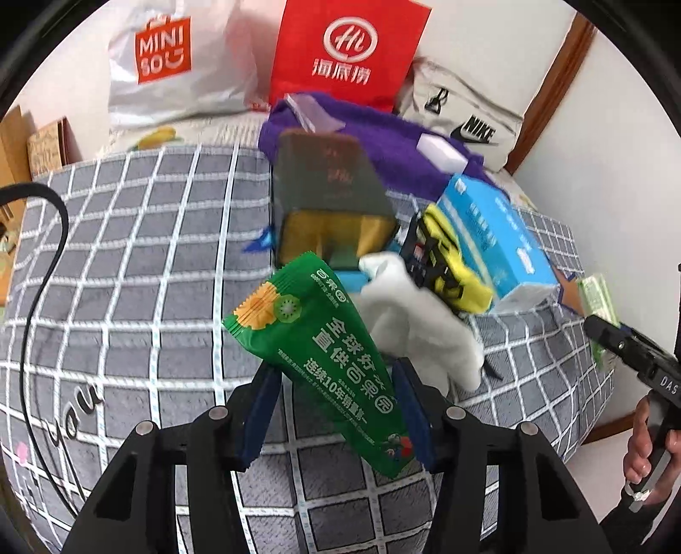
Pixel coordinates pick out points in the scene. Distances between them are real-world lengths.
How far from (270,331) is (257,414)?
32 mm

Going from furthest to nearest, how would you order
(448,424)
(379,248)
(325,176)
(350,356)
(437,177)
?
(437,177), (379,248), (325,176), (350,356), (448,424)

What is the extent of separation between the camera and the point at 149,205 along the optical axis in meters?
0.188

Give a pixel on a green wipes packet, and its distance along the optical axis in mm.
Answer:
[323,353], 104 mm

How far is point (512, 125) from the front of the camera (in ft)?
1.359

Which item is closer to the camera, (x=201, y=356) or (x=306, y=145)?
(x=201, y=356)

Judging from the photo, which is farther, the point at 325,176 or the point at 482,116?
the point at 482,116

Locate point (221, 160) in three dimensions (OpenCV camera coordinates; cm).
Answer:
(-12.0, -14.3, 22.9)

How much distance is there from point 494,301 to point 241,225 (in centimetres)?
24.0

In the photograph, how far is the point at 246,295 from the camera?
171mm

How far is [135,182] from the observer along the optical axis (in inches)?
7.53

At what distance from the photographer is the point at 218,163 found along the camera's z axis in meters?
0.226

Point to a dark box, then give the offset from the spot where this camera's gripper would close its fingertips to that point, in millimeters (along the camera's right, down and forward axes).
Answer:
(327, 183), offset (-5, -110, 34)

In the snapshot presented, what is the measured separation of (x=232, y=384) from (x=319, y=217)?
0.370ft

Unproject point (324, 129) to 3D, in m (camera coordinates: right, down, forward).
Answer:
(-0.016, -0.236, 0.317)

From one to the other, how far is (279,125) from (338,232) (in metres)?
0.150

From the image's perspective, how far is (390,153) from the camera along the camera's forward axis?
34.5 cm

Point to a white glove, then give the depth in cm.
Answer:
(416, 324), 15.3 cm

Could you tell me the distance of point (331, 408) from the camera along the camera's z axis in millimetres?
113

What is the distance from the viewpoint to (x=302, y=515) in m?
0.110
